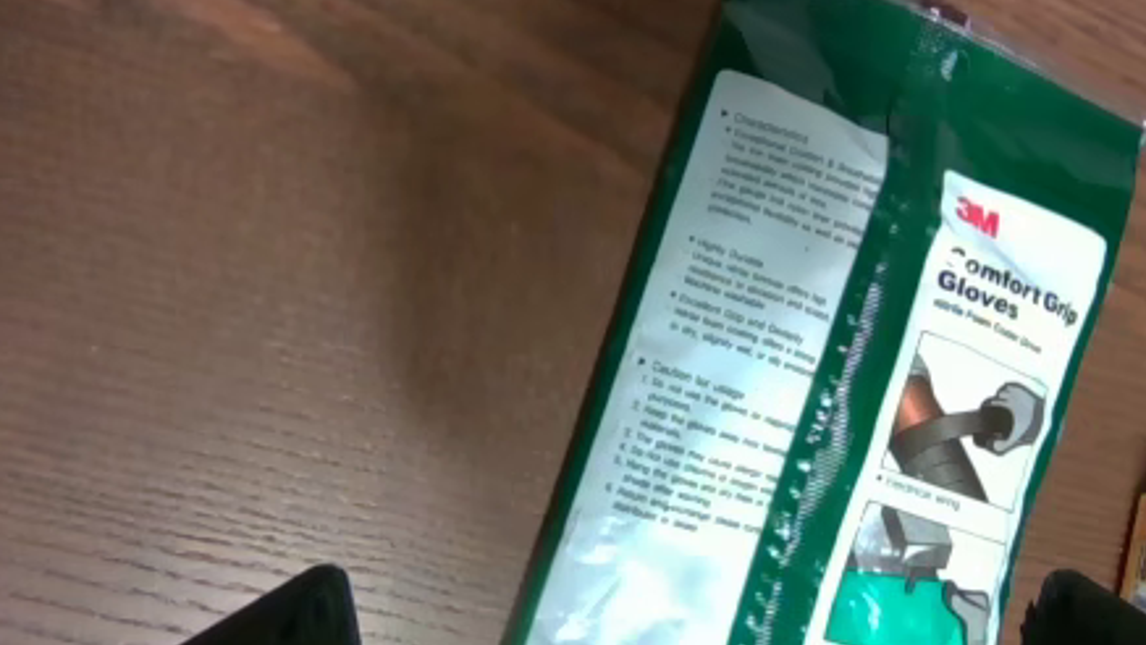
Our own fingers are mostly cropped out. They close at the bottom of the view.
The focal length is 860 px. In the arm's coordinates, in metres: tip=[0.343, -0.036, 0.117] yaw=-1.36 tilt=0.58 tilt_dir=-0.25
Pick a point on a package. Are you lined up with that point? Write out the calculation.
Package: at (751, 643)
Going straight down, the gripper lands at: (540, 474)
Offset right in the picture ~ 0.052 m
Offset up in the picture ~ -0.042 m
Picture right, in the arm's axes = (cos(yaw), sin(yaw)) = (cos(-1.36), sin(-1.36)) = (0.209, -0.978)
Picture up, in the arm's axes = (-sin(yaw), cos(yaw)) = (0.978, 0.209)
Move = offset right * picture right + offset up * picture up = 0.052 * (0.209, -0.978) + (-0.042) * (0.978, 0.209) = (-0.030, -0.060) m
Target = tip + move = (0.343, -0.036) + (-0.030, -0.060) = (0.313, -0.096) m
Distance to move = sqrt((-0.030)**2 + (-0.060)**2) = 0.067 m
Lined up (within 0.02 m)? 0.067 >= 0.02, so no
